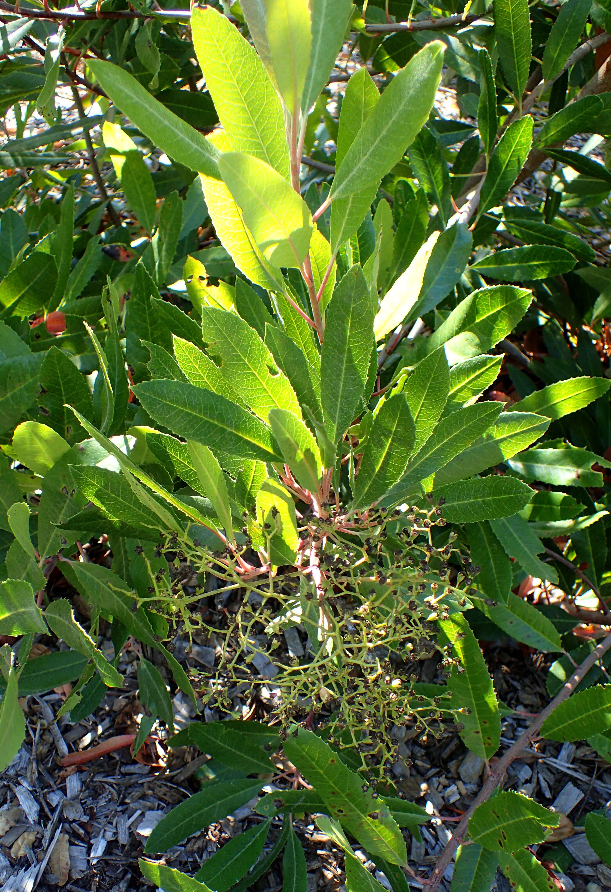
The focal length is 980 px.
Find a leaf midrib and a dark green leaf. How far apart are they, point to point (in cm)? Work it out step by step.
Leaf midrib: pixel (217, 422), depth: about 43.2 cm
Dark green leaf: pixel (345, 351), depth: about 42.3 cm
Offset across the image: about 6.4 cm
Depth offset = 43.2 - 42.3 = 0.9 cm
Total distance = sqrt(offset across the image^2 + depth offset^2) = sqrt(6.4^2 + 0.9^2) = 6.5 cm
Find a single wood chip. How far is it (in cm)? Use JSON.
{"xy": [60, 860], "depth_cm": 57.1}
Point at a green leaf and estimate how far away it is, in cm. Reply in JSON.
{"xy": [345, 137], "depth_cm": 45.7}
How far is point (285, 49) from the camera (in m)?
0.377
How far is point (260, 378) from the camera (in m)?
0.430
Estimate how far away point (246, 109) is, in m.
0.405
